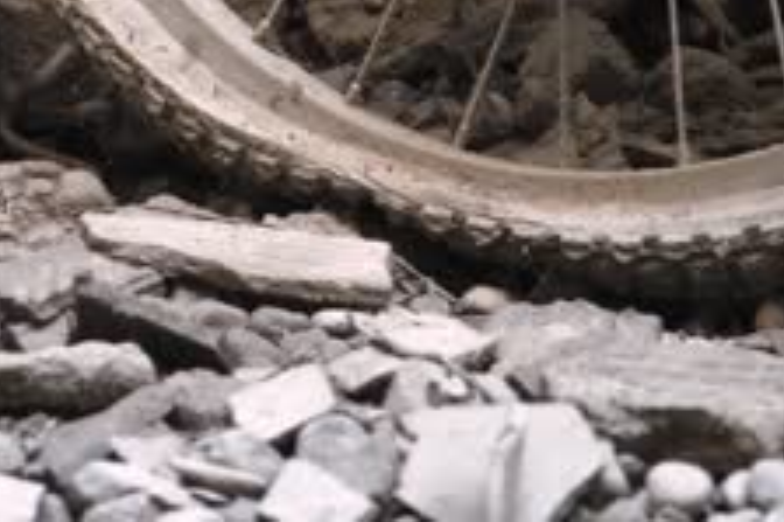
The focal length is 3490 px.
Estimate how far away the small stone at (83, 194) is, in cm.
256.4
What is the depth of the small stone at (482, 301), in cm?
243.0
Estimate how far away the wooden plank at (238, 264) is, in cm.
237.3
